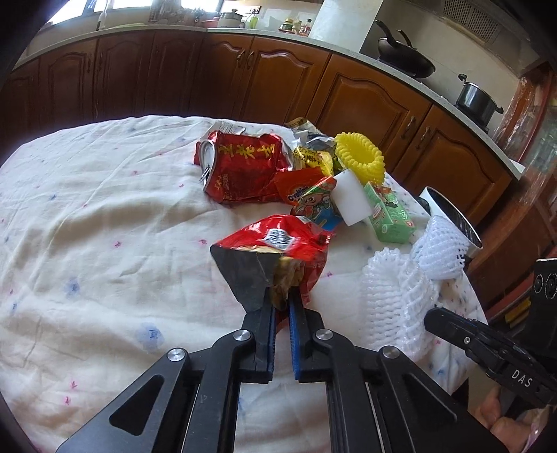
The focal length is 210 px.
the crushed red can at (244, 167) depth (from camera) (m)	0.22
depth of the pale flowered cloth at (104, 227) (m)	0.16
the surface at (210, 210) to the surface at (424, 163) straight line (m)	0.80
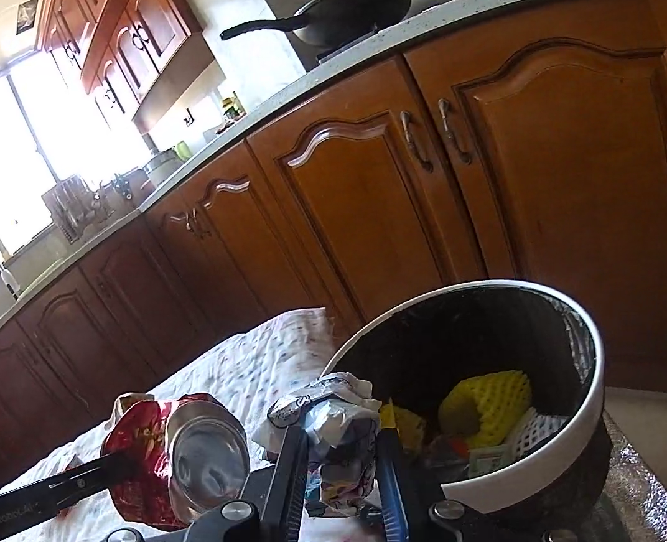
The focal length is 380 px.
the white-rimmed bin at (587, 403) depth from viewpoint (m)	0.14
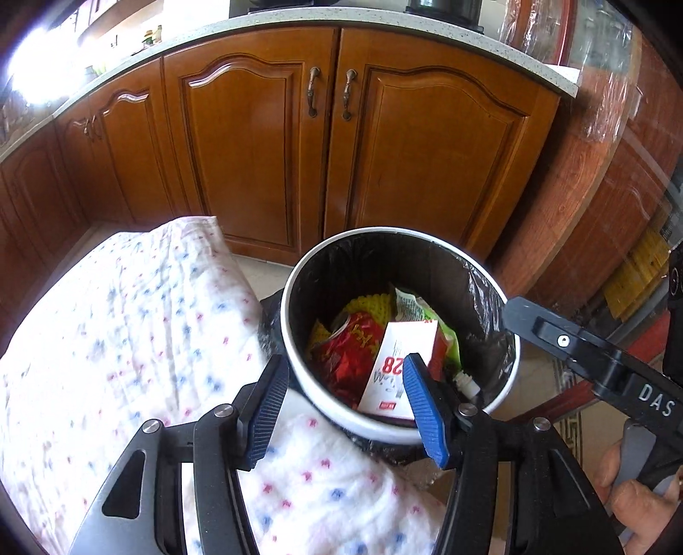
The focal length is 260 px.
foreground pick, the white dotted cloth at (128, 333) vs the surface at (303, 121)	white dotted cloth at (128, 333)
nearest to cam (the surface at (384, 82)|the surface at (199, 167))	surface at (384, 82)
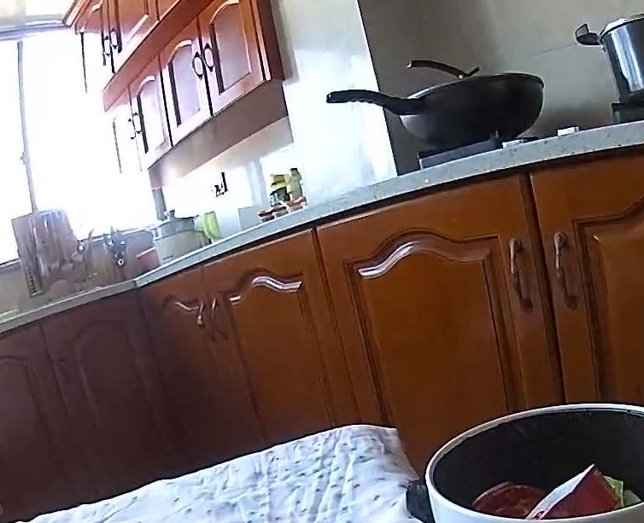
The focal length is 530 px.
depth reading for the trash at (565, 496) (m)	0.27
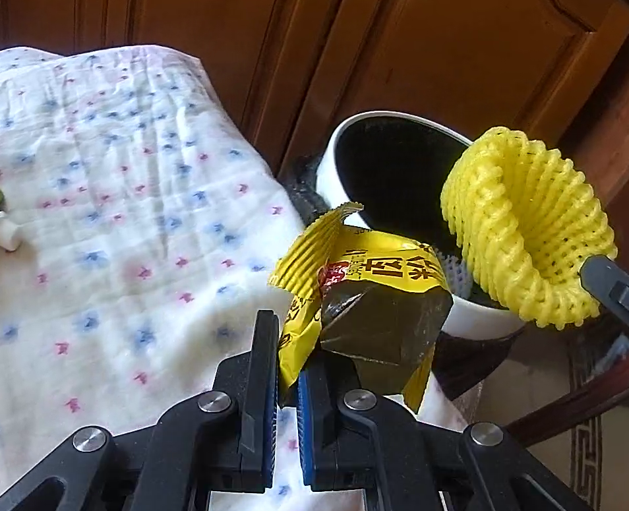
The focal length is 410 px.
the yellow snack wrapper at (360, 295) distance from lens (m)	0.10
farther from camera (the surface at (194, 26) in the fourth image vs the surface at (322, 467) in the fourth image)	surface at (194, 26) in the fourth image
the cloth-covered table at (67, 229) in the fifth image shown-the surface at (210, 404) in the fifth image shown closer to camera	surface at (210, 404) in the fifth image shown
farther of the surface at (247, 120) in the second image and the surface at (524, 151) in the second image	surface at (247, 120) in the second image
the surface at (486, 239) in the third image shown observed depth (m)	0.50
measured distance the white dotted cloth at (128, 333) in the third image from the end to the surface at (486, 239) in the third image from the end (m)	0.61
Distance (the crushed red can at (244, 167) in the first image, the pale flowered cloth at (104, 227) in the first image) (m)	0.16
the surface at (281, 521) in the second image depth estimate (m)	0.07
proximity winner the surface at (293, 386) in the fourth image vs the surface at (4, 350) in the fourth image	surface at (293, 386) in the fourth image
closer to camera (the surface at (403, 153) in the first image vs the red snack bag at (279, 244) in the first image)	red snack bag at (279, 244) in the first image
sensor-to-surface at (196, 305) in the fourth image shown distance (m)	1.36
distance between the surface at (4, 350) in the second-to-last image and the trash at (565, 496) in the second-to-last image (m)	1.50
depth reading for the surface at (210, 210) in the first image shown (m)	0.22
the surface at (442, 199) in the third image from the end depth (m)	0.46
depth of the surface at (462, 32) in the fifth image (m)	0.50
